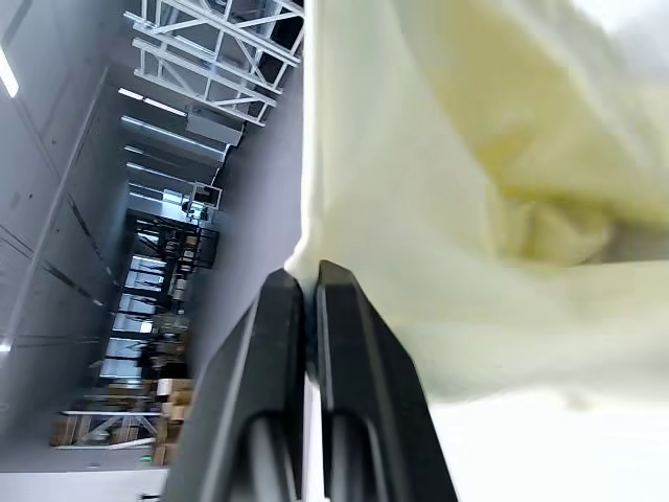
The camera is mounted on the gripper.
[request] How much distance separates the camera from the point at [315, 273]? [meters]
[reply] Looks like 0.084 meters.
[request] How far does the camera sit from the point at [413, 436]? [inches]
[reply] I'd say 2.1 inches.
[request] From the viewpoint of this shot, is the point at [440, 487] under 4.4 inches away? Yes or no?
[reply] Yes.
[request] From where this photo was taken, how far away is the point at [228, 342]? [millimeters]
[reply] The point at [228, 342] sits about 64 millimeters away.
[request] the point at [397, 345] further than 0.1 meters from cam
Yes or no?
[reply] No.
